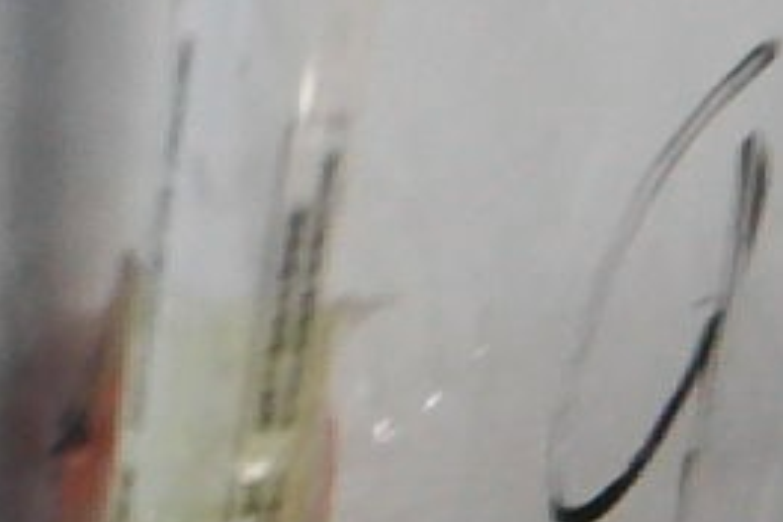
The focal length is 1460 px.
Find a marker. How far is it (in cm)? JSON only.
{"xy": [223, 437], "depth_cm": 11.4}
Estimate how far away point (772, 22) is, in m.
0.180
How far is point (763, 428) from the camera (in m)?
0.199
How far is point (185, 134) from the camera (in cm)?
11.1
